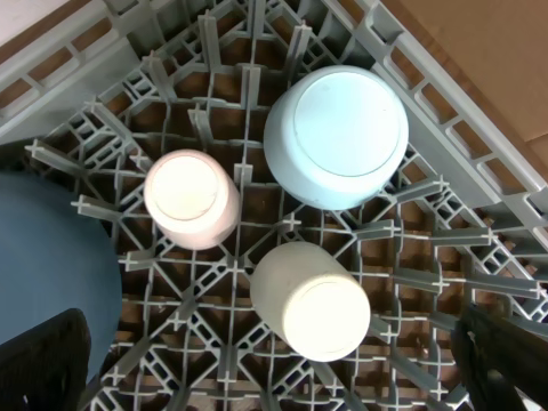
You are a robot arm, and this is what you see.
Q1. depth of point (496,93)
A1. Approx. 378 mm

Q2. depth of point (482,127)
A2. Approx. 282 mm

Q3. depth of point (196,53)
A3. Approx. 359 mm

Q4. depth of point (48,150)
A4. Approx. 269 mm

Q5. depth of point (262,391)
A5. Approx. 324 mm

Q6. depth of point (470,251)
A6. Approx. 360 mm

